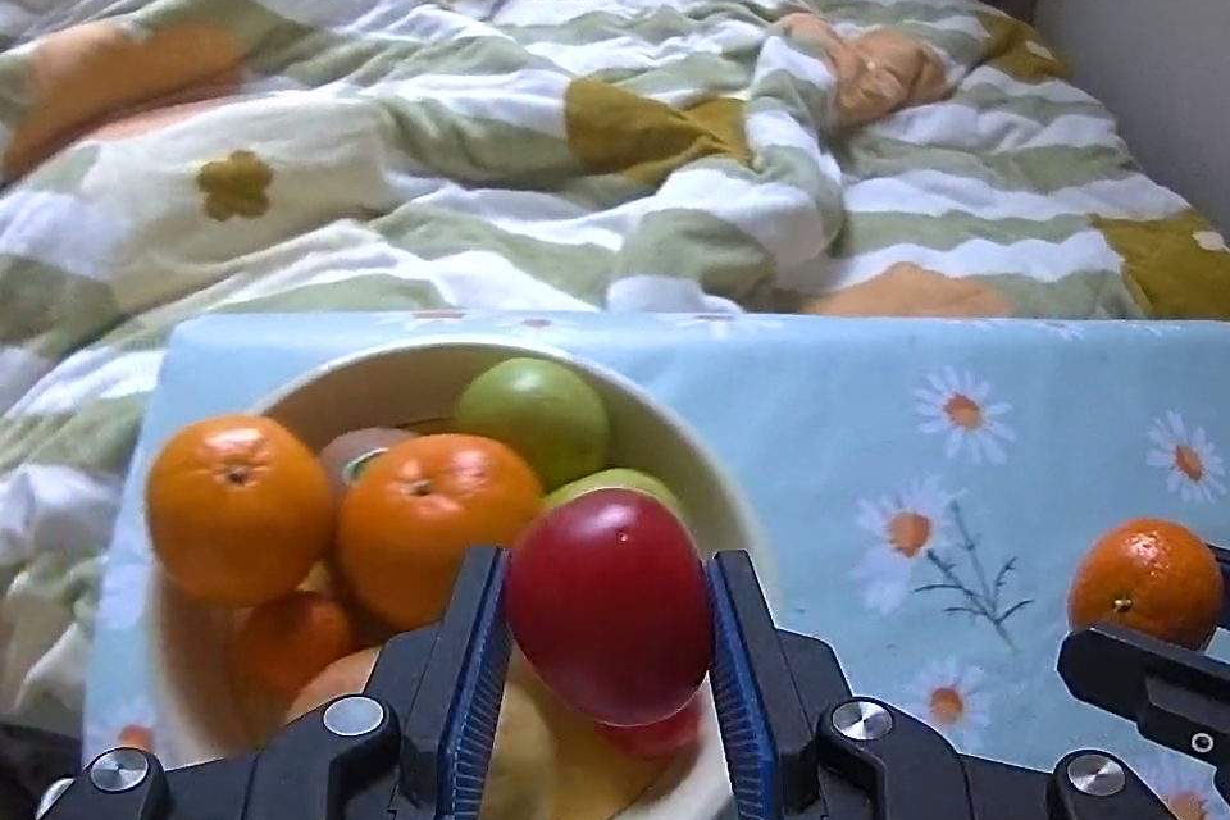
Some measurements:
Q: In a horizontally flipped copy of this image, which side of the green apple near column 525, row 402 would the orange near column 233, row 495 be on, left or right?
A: Right
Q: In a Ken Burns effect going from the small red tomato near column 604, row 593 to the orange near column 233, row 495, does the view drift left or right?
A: Left
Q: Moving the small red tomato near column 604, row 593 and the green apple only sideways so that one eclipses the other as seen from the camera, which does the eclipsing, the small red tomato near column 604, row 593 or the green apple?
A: The small red tomato
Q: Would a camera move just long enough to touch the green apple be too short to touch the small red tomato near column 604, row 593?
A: No
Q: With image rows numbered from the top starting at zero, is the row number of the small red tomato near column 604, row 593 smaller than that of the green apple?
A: No
